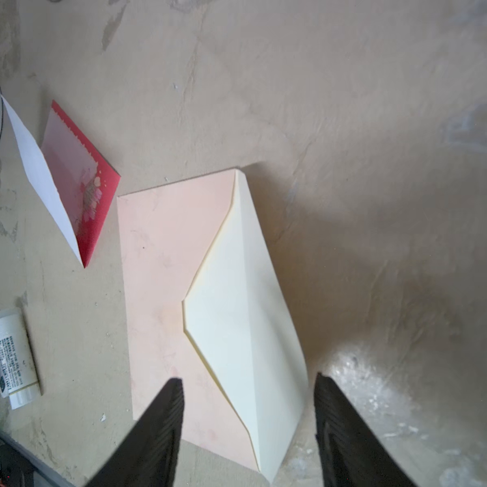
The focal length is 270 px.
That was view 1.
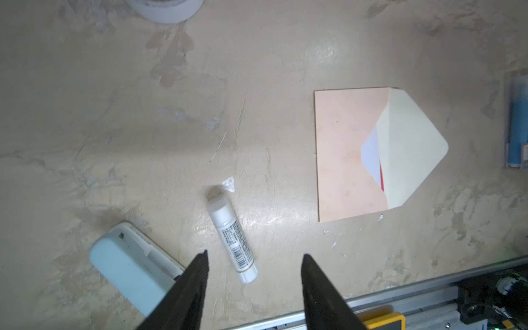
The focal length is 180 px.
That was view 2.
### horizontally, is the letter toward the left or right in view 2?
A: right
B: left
A

